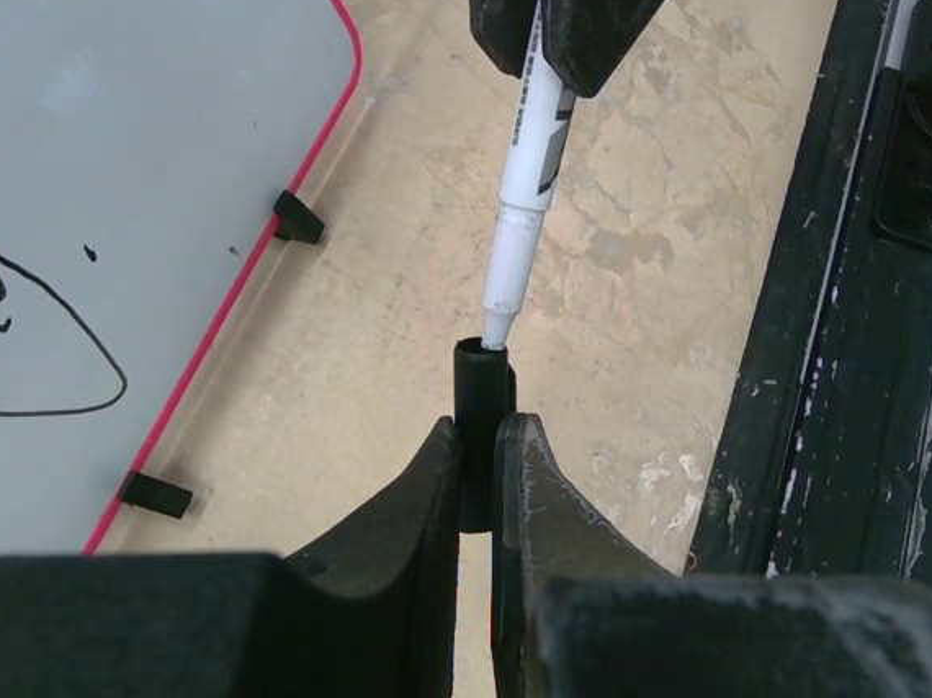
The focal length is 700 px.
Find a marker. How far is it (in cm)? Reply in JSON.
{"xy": [546, 97], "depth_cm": 11.7}
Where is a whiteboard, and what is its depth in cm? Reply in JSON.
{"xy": [94, 64], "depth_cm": 25.5}
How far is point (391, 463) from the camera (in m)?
0.336
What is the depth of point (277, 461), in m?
0.332
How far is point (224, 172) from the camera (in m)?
0.320
